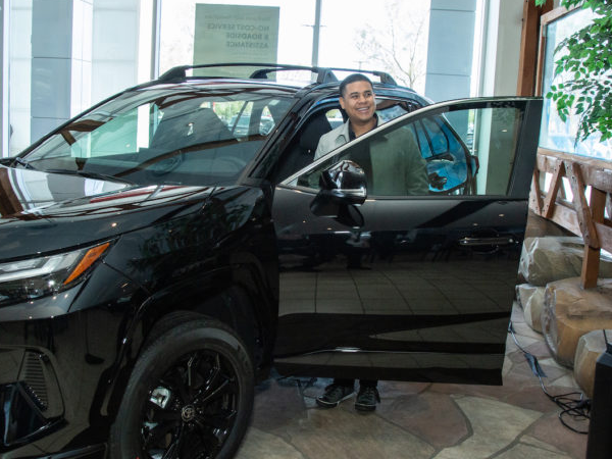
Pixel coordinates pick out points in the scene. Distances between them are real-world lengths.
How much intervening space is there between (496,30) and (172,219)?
7.17 m

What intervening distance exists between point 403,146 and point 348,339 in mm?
861

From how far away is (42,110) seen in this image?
32.1ft

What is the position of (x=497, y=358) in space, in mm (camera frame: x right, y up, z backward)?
(824, -555, -3139)

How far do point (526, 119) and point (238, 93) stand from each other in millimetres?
1325

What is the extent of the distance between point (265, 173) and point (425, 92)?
683 cm

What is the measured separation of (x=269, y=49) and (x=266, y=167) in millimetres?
6486

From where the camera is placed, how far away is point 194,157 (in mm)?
3049

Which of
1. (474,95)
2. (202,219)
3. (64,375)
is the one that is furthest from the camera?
(474,95)

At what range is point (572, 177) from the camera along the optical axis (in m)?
5.44

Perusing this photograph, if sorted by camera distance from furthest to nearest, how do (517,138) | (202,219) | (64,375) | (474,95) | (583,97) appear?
(474,95) → (583,97) → (517,138) → (202,219) → (64,375)

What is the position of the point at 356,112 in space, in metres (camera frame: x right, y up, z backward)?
(0.24, 0.55, -3.39)

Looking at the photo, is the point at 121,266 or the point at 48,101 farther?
the point at 48,101

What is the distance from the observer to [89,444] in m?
2.23

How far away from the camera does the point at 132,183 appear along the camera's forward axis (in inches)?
112

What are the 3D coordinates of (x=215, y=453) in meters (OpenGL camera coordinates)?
(-0.34, -0.83, -2.71)

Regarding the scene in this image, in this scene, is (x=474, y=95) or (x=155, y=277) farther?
(x=474, y=95)

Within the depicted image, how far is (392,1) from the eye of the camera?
9.11m

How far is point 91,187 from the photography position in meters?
2.76

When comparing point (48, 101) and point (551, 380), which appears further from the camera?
point (48, 101)

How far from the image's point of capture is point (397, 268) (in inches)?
117

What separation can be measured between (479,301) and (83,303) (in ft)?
5.47

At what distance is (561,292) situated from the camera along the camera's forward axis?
457 centimetres
